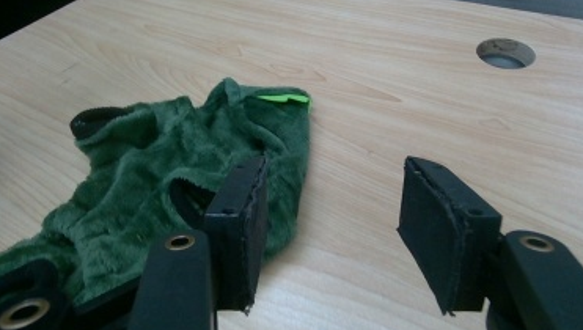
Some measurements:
The spot at x=74, y=128 — depth? Roughly is fine. Answer: 23 cm
Verify: the spot at x=150, y=16 has smaller depth from the camera than the spot at x=217, y=132. Reply YES or NO. Answer: NO
What is the true 3D distance from the spot at x=428, y=117 to the spot at x=150, y=16? Roughly is fine. Answer: 36 cm
Which of the spot at x=27, y=120 or the spot at x=82, y=129 is the shorter distance from the camera? Answer: the spot at x=82, y=129
Straight-line distance, the spot at x=74, y=128 to the spot at x=217, y=132? Roughly is fine. Answer: 10 cm
does the spot at x=428, y=117 sit further than 50 cm away from the lens
Reply YES or NO. Answer: NO
Next, the distance between the spot at x=63, y=274 and the spot at x=82, y=129. Roughly is fine. Answer: 10 cm
How far does the camera sit from the spot at x=63, y=274? Roughly is fine. Answer: 19 cm
